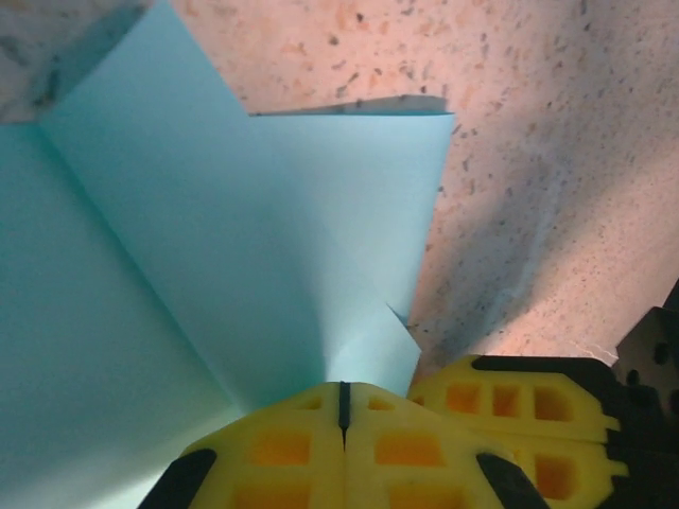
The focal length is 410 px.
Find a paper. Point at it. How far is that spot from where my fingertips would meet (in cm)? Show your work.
Where the fingertips would meet: pixel (345, 405), depth ≈ 9.3 cm
Paper: pixel (281, 315), depth ≈ 8.1 cm
Ahead = object depth - fingertip depth = 8.1 - 9.3 = -1.2 cm
Right of the fingertips ≈ -1.3 cm
Down from the fingertips ≈ -2.2 cm
Distance = √(ahead² + right² + down²) = √((-1.2)² + (-1.3)² + (-2.2)²) = 2.8 cm
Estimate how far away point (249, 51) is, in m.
0.059
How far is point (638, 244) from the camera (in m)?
0.280
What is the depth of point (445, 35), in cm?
8.1
